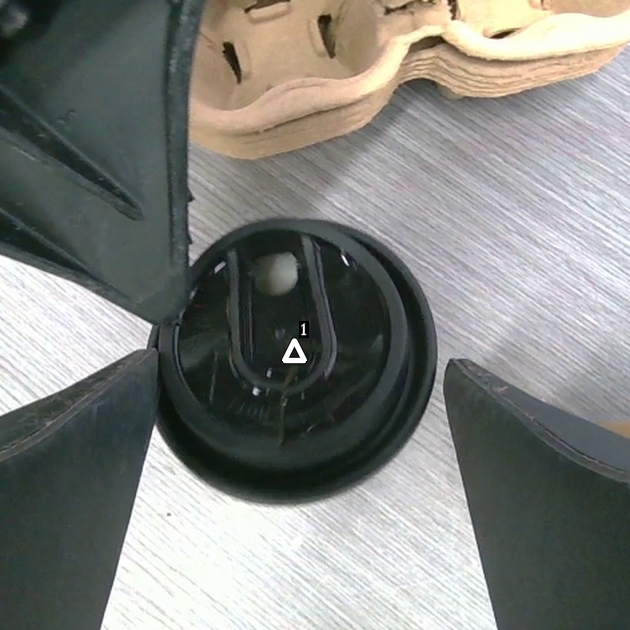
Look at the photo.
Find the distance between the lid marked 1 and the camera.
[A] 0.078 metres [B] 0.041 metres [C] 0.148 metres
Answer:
C
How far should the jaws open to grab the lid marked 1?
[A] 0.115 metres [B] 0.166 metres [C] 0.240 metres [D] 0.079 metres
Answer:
D
